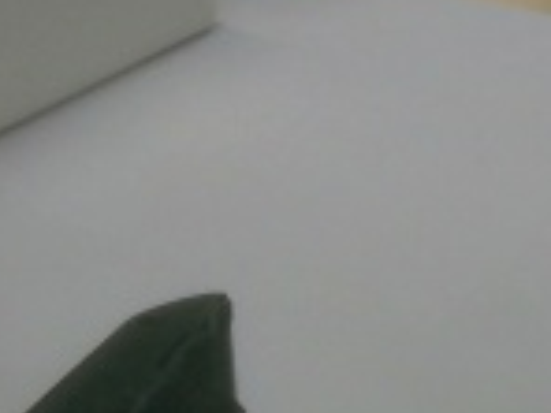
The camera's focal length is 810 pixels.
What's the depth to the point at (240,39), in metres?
0.470
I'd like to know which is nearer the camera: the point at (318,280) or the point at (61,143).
point at (318,280)
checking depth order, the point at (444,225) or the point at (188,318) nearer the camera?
point at (188,318)
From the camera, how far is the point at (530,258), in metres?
0.282
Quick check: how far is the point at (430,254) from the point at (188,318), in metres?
0.214
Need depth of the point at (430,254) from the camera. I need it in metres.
0.294
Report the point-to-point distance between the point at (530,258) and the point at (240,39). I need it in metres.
0.243
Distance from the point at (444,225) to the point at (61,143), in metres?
0.190
